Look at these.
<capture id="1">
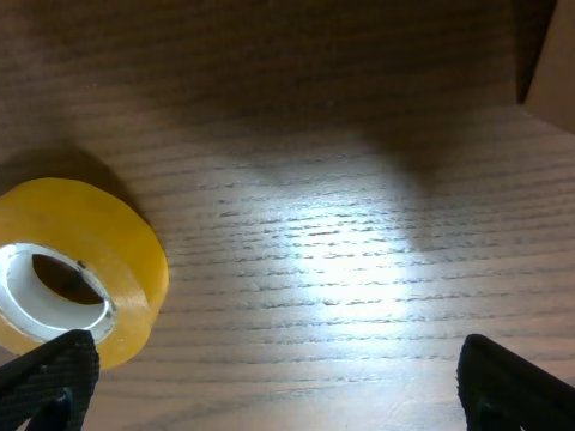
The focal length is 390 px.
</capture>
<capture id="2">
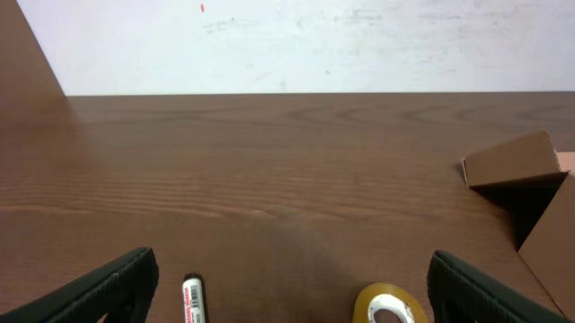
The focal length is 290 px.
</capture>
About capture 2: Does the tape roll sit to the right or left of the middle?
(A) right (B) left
A

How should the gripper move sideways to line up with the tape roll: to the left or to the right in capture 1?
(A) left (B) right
A

